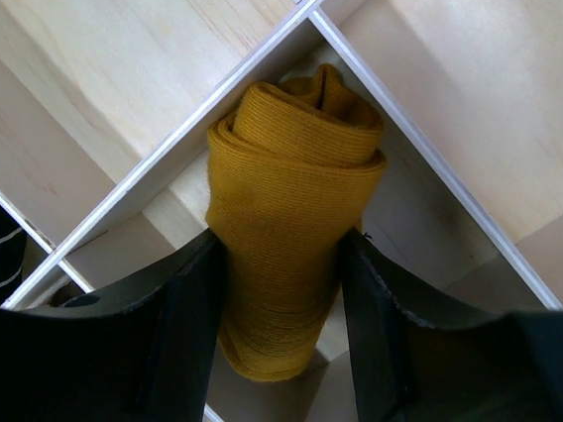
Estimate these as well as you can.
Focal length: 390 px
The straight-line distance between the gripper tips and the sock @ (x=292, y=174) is 4.9 centimeters.
